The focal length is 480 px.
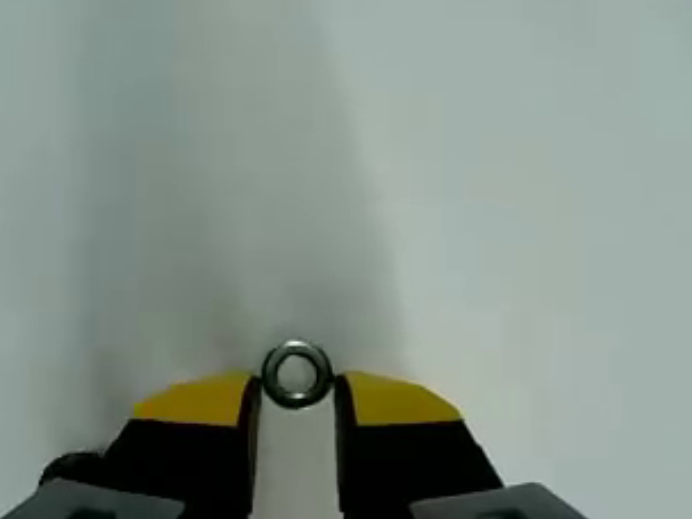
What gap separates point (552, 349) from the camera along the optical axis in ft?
0.47

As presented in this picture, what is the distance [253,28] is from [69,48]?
0.07 metres

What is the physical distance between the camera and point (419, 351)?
13.8cm

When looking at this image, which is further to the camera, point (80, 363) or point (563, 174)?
point (563, 174)

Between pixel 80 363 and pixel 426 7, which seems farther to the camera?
pixel 426 7

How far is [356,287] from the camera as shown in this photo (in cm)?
13.8

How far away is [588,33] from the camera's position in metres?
0.16

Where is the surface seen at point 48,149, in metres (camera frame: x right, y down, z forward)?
(-0.097, -0.033, 0.133)

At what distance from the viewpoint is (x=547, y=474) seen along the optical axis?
0.14 m

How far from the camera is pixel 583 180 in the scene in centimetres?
15.3

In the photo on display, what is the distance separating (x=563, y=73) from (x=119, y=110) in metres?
0.16

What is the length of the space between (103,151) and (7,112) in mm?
44

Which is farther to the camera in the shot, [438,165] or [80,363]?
[438,165]

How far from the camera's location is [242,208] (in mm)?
138

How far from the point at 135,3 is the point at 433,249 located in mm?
135

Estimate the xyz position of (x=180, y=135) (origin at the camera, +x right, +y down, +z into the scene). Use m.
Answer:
(-0.051, -0.038, 0.139)

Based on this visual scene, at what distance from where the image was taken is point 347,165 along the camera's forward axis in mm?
143

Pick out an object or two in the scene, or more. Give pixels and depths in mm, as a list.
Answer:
- white table (472,30): 157 mm
- washer (294,374): 133 mm
